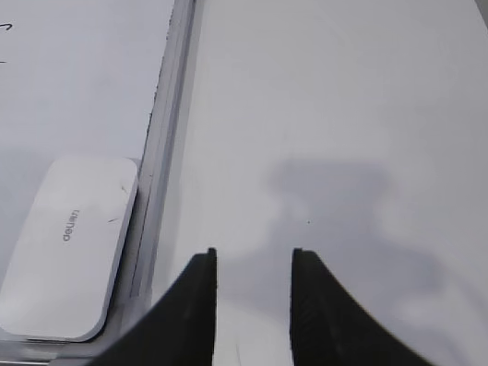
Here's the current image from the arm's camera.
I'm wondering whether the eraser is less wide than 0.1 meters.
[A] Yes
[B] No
A
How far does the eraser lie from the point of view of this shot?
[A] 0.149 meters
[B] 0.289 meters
B
